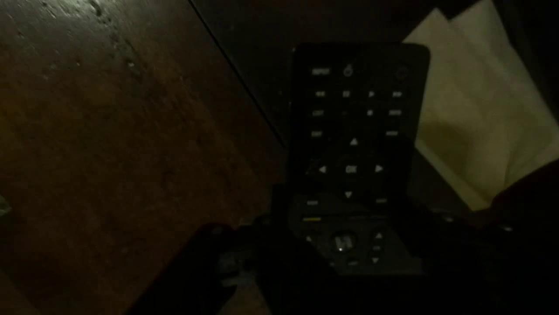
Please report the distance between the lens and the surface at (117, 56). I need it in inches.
10.7in

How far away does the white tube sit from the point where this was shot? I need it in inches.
no white tube visible

